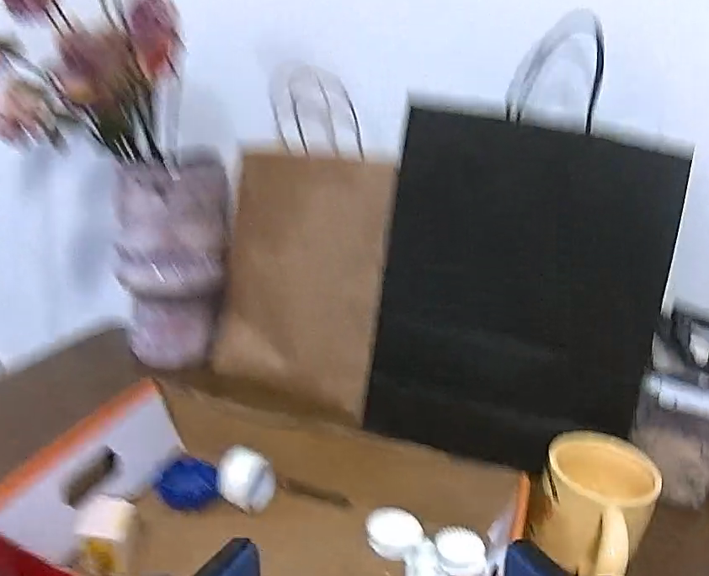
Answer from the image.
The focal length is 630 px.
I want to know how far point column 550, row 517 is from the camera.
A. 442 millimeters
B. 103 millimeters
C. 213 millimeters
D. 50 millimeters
A
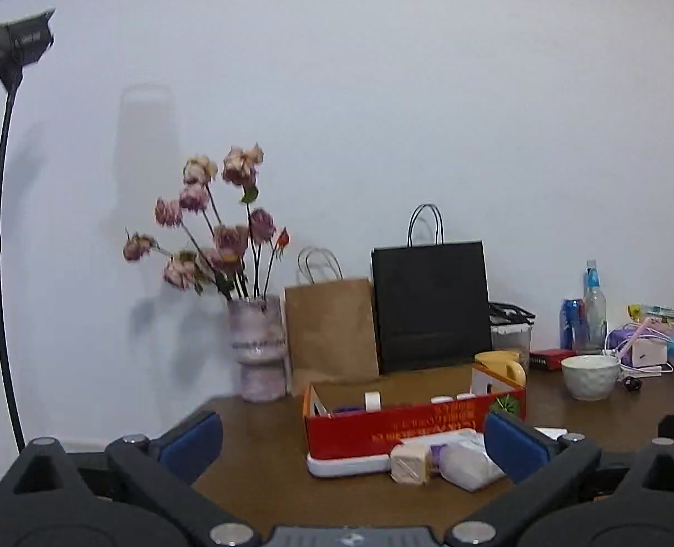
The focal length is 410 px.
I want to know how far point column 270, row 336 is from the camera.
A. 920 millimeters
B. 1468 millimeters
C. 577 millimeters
A
